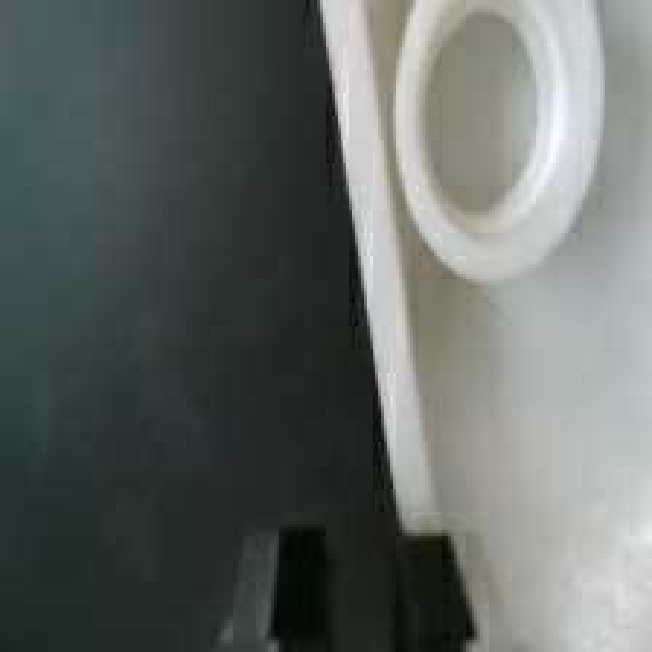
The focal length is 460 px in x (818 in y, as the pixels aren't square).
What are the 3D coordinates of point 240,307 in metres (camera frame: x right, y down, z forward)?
(-0.023, -0.002, 0.119)

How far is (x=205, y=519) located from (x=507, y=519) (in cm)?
7.9

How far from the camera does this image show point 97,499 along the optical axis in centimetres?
13.0

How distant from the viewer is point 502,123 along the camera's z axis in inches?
4.12

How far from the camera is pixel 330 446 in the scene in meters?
0.12

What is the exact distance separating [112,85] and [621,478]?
13.6 cm

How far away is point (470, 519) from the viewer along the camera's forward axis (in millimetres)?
115

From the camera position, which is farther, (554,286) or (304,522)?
(304,522)

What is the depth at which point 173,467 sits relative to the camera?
4.96 inches

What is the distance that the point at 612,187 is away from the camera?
10.3 centimetres

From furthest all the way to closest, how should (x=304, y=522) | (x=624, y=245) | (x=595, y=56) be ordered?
1. (x=304, y=522)
2. (x=624, y=245)
3. (x=595, y=56)

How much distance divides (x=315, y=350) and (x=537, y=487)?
2.26 inches

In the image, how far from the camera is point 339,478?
0.408 ft

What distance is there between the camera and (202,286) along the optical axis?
120 mm

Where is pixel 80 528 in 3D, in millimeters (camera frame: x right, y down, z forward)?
(-72, 33, 132)

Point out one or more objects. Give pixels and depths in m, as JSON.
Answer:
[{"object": "square table", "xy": [525, 408], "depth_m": 0.111}]

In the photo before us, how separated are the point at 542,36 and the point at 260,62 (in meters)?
0.06
